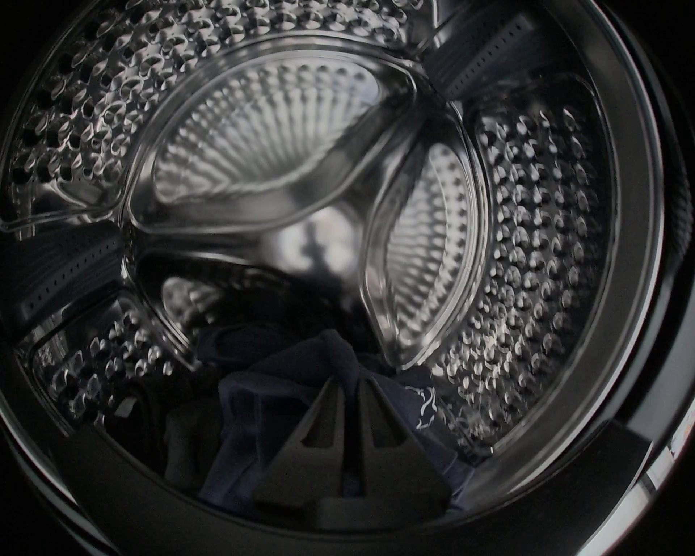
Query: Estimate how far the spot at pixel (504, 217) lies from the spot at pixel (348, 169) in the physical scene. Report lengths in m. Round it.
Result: roughly 0.23 meters
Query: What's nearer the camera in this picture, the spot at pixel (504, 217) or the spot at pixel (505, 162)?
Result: The spot at pixel (505, 162) is nearer the lens.
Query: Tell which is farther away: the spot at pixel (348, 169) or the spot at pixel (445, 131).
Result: The spot at pixel (445, 131), I'd say.
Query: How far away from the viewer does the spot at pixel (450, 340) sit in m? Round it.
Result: The depth is 0.27 meters.
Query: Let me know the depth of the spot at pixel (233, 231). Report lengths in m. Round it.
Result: 0.16 meters or so.
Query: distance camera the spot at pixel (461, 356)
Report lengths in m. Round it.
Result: Roughly 0.25 meters from the viewpoint.
